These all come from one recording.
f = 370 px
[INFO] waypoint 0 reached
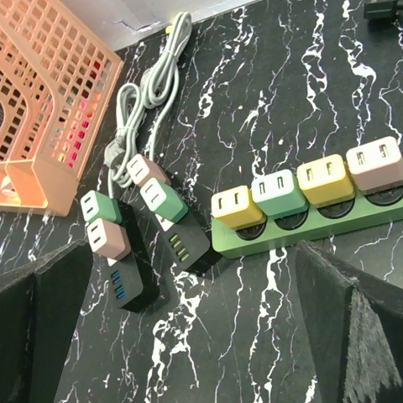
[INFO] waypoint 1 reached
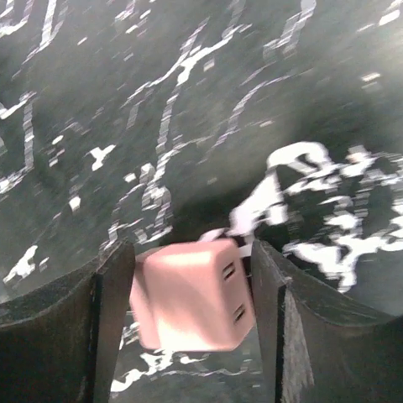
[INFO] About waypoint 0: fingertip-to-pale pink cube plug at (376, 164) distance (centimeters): 20.4
